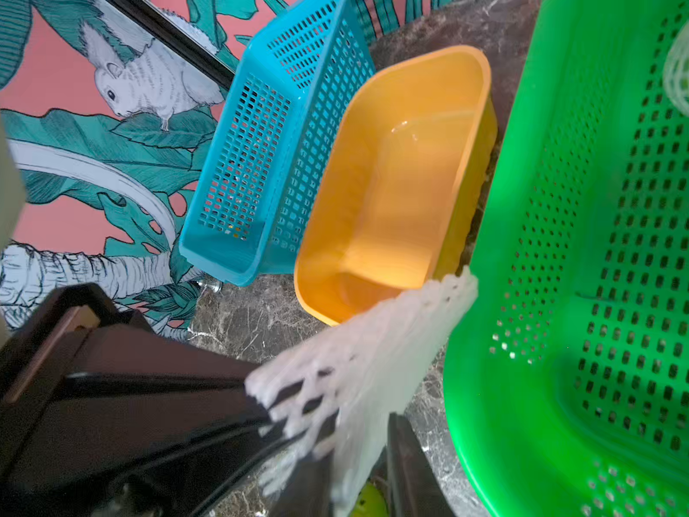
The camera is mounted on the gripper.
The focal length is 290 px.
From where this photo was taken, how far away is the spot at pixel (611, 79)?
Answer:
I'd say 19.6 cm.
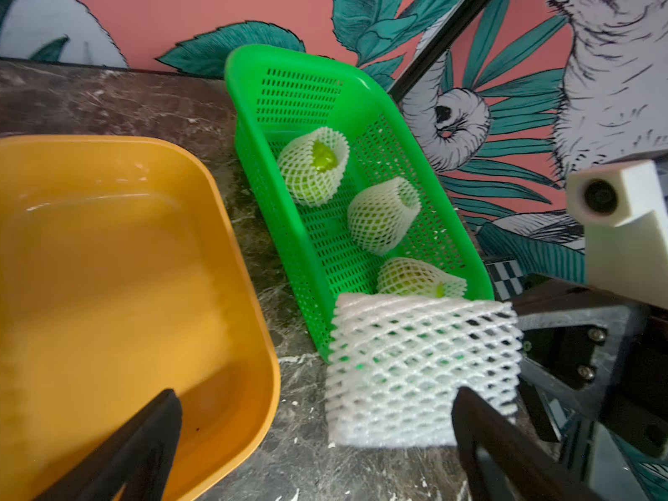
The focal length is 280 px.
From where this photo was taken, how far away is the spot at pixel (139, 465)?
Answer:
I'd say 7.3 cm.
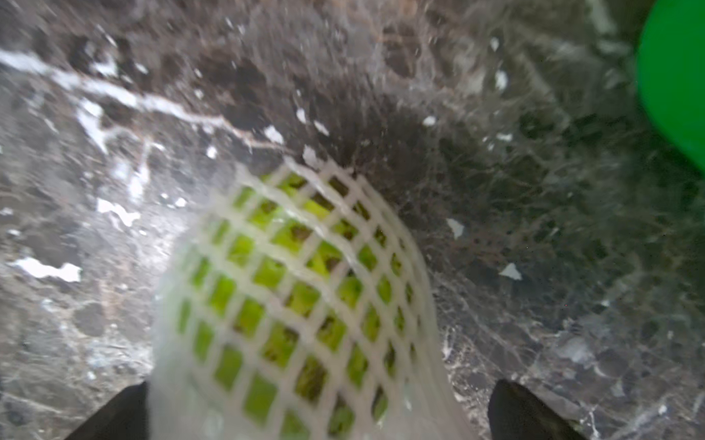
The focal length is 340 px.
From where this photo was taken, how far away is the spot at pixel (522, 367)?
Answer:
I'd say 15.4 cm.
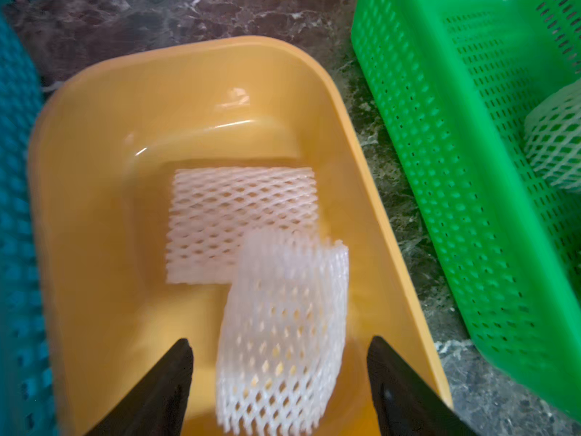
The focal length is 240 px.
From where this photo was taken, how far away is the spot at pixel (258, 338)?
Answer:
I'd say 11.9 cm.
